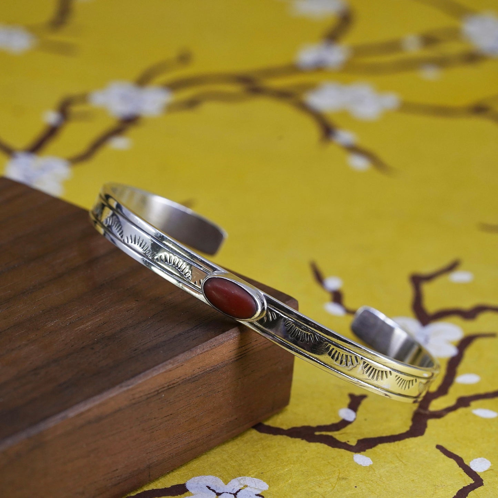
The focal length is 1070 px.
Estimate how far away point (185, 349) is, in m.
0.164
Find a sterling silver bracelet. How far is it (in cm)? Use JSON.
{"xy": [252, 305], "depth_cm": 16.6}
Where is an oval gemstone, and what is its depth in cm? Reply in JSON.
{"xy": [230, 298], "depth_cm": 16.7}
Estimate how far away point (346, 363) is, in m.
0.170
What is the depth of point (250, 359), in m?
0.173
